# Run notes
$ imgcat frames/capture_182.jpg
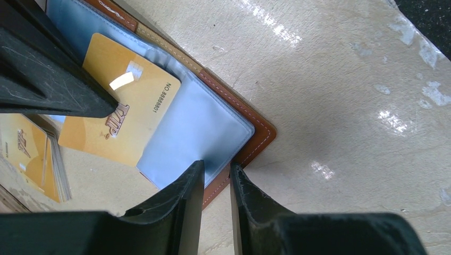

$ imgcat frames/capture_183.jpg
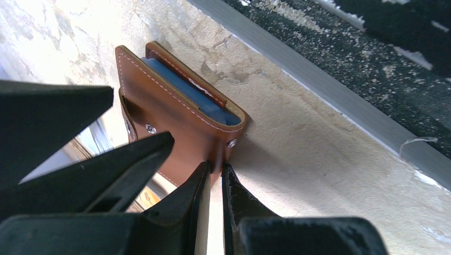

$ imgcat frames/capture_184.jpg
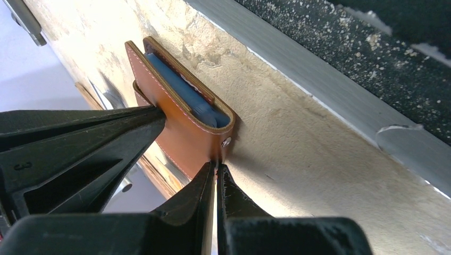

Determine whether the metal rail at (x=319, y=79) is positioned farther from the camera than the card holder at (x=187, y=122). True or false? False.
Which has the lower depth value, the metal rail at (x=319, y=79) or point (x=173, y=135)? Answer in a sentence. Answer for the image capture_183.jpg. Of the two, the metal rail at (x=319, y=79) and point (x=173, y=135), the one nearest the camera is the metal rail at (x=319, y=79).
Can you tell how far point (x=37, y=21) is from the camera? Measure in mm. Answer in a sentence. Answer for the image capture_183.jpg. From where the picture was taken, point (x=37, y=21) is about 226 mm away.
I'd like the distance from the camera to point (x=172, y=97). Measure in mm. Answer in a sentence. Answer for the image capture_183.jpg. Point (x=172, y=97) has a depth from the camera of 115 mm.
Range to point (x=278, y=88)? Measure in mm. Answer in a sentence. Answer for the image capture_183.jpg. Point (x=278, y=88) is at a depth of 95 mm.
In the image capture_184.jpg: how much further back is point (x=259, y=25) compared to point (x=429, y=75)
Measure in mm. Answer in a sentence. Seen from the camera, point (x=259, y=25) lies further off than point (x=429, y=75) by about 25 mm.
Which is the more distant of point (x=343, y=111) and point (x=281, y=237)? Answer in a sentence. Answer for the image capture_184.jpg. Of point (x=343, y=111) and point (x=281, y=237), the one sitting further away is point (x=343, y=111).
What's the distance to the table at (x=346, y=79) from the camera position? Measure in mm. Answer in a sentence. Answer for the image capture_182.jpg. The camera sees the table at (x=346, y=79) at a depth of 109 mm.
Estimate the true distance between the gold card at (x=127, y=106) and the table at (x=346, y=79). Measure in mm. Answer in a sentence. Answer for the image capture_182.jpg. The distance of the gold card at (x=127, y=106) from the table at (x=346, y=79) is about 127 mm.
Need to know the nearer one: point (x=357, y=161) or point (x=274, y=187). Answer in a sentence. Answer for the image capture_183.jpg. For point (x=357, y=161) versus point (x=274, y=187), closer to the camera is point (x=357, y=161).
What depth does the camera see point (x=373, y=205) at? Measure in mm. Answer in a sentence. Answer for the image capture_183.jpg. Point (x=373, y=205) has a depth from the camera of 98 mm.
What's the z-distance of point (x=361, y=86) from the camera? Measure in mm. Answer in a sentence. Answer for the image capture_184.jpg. Point (x=361, y=86) lies at roughly 76 mm from the camera.
